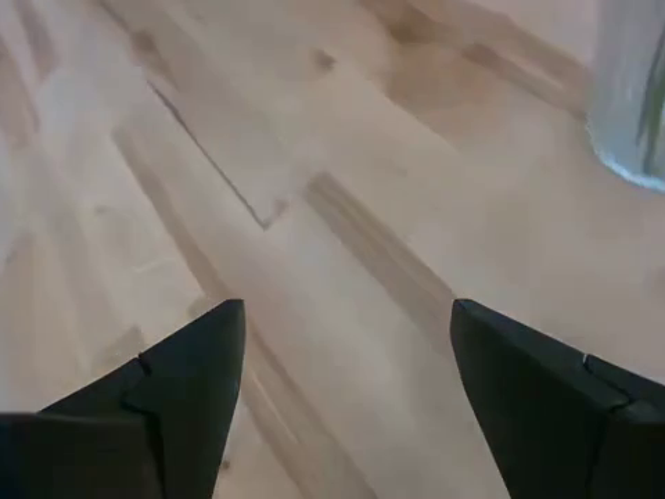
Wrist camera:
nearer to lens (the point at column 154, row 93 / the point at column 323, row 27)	the point at column 323, row 27
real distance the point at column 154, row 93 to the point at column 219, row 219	12 centimeters
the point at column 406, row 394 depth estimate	18 centimeters
